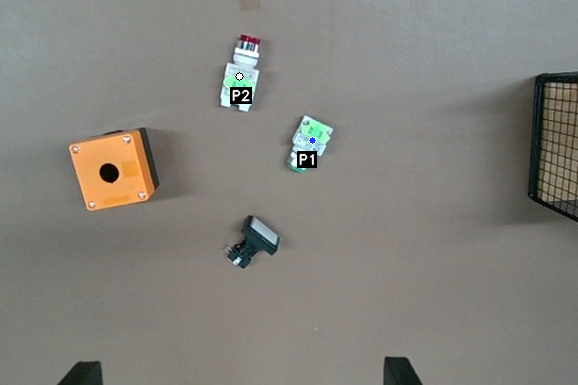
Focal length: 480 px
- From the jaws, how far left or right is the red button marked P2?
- Left 3.1 cm.
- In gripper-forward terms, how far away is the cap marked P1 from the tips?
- 40.2 cm.
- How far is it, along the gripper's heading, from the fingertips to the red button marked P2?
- 38.8 cm.
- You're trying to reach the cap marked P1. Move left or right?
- Right.
